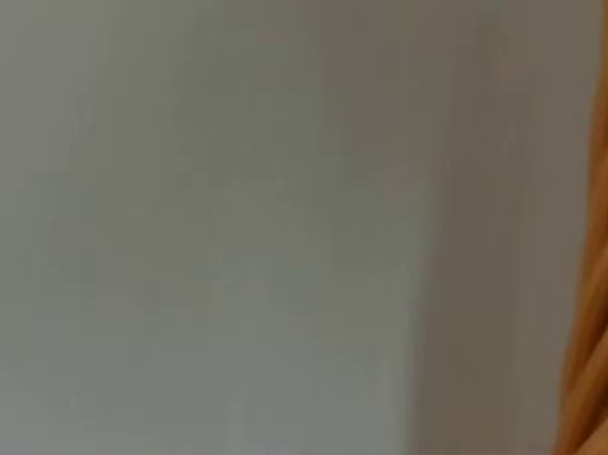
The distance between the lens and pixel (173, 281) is 177 mm.
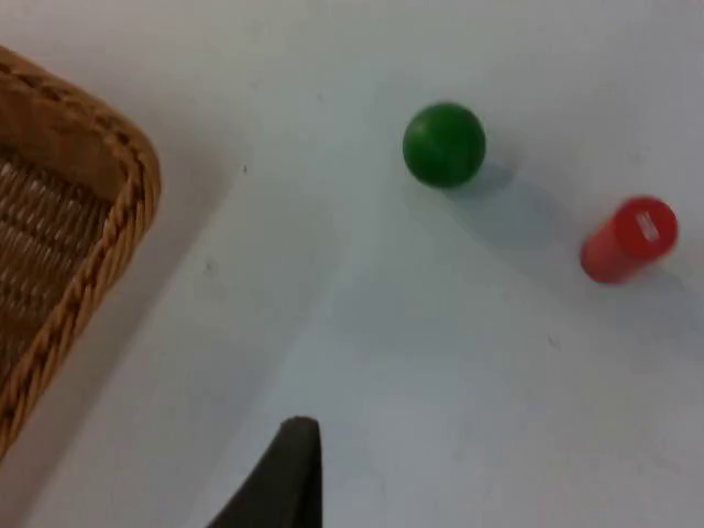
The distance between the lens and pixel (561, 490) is 334 mm.
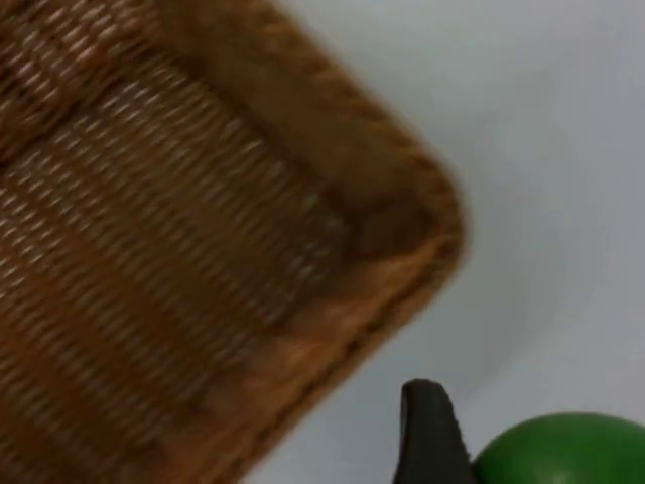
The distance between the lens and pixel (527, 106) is 344 mm.
